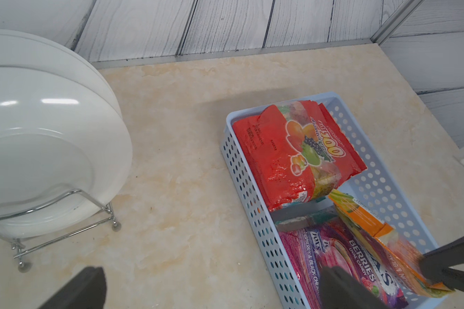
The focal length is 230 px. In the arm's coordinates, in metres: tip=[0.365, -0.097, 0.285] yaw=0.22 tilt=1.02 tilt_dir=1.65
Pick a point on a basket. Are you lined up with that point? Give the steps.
Basket: pixel (372, 186)
Going straight down, the gripper lands at: (162, 283)
Offset right in the image ≈ 0.357 m
Offset up in the image ≈ 0.140 m
Image right, in the arm's axes = (cos(yaw), sin(yaw)) = (cos(0.22), sin(0.22)) = (0.976, 0.218)
Image up, in the arm's axes = (-sin(yaw), cos(yaw)) = (-0.218, 0.976)
Move = offset right * image right + offset up * image up = 0.357 * (0.976, 0.218) + 0.140 * (-0.218, 0.976) = (0.318, 0.214) m
Target = tip + move = (0.365, -0.097) + (0.318, 0.214) = (0.683, 0.117) m
Distance to move = sqrt(0.318^2 + 0.214^2) = 0.383 m
Lined up (within 0.02 m)? 0.383 >= 0.02, so no
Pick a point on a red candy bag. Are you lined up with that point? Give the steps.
Red candy bag: pixel (300, 155)
Going straight down, the gripper lands at: (162, 283)
Offset right in the image ≈ 0.171 m
Offset up in the image ≈ 0.144 m
Image right, in the arm's axes = (cos(yaw), sin(yaw)) = (cos(0.22), sin(0.22)) = (0.976, 0.218)
Image up, in the arm's axes = (-sin(yaw), cos(yaw)) = (-0.218, 0.976)
Move = offset right * image right + offset up * image up = 0.171 * (0.976, 0.218) + 0.144 * (-0.218, 0.976) = (0.136, 0.178) m
Target = tip + move = (0.365, -0.097) + (0.136, 0.178) = (0.501, 0.081) m
Distance to move = sqrt(0.136^2 + 0.178^2) = 0.224 m
Lined up (within 0.02 m)? 0.224 >= 0.02, so no
